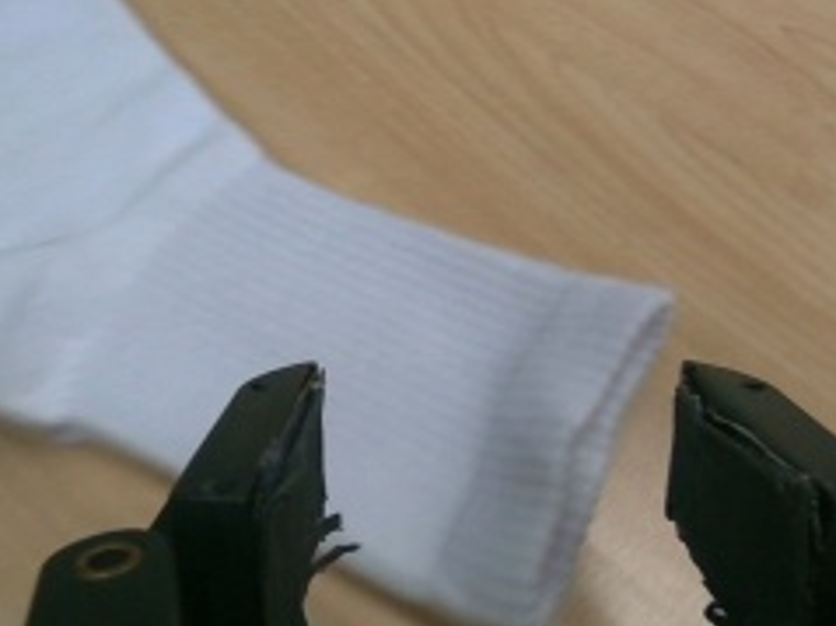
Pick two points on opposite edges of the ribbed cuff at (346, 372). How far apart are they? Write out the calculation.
True span ~ 11.1 cm
Edge pixels: (131, 289), (604, 472)
Span in the image = sqrt((604 - 131)**2 + (472 - 289)**2) = 507 px
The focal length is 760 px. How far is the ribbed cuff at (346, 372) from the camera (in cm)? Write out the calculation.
Distance = focal length * true span / span in the image = 760 * 11.1 / 507 = 16.6 cm
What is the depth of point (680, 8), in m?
0.20
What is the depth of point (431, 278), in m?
0.17
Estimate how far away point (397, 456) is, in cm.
15.6
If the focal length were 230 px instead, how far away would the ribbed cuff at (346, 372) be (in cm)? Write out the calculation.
Distance = focal length * true span / span in the image = 230 * 11.1 / 507 = 5.0 cm
